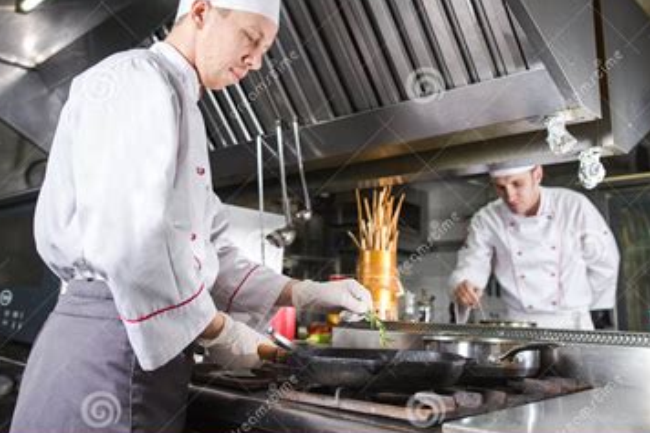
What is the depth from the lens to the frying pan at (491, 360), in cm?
96.6
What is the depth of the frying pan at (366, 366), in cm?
79.0
